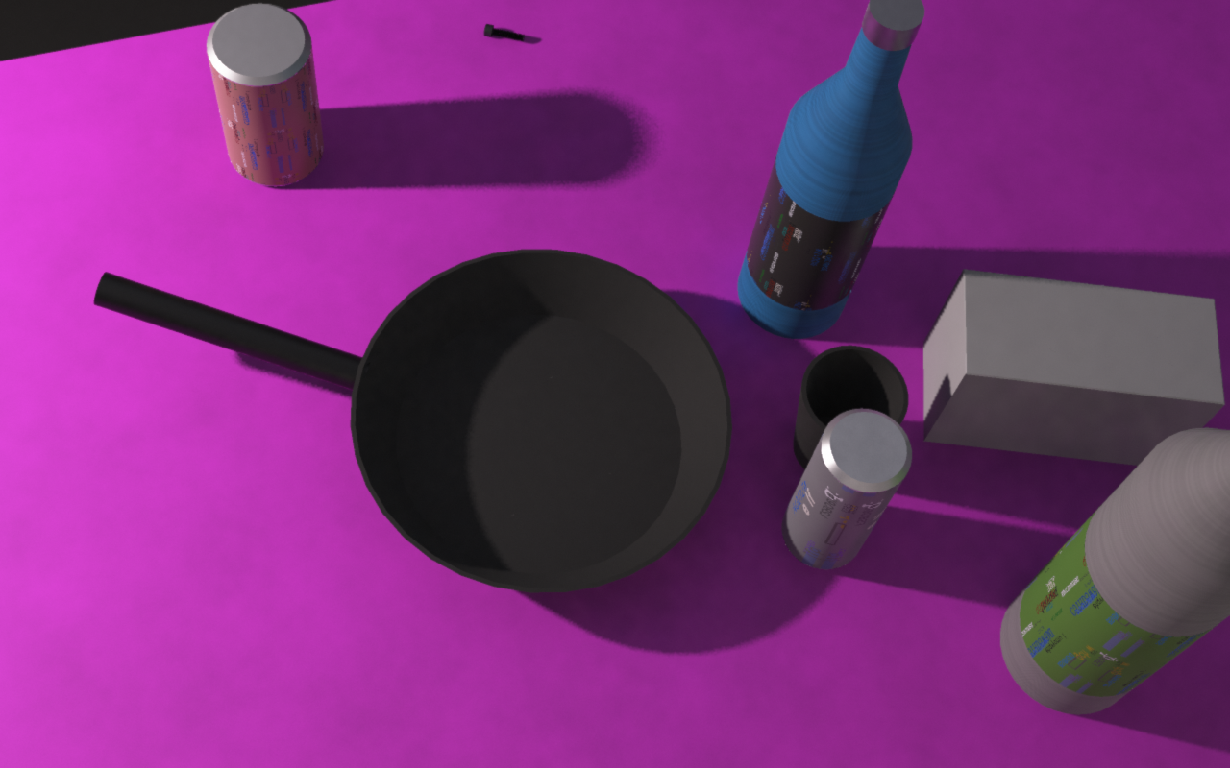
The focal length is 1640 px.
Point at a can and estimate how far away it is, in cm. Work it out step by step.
Pixel: (266, 93)
Endpoints: (217, 102), (316, 88)
Apparent size = √((316 - 217)² + (102 - 88)²) = 100 px
True size ≈ 6.4 cm
Distance from the camera = focal length · true size / apparent size = 1640 · 6.4 / 100 = 105.0 cm
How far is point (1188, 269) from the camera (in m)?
1.176
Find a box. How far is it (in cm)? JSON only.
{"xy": [1069, 368], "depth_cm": 101.3}
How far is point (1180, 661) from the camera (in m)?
1.039
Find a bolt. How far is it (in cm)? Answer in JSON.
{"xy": [502, 33], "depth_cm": 120.7}
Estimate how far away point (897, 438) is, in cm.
94.2
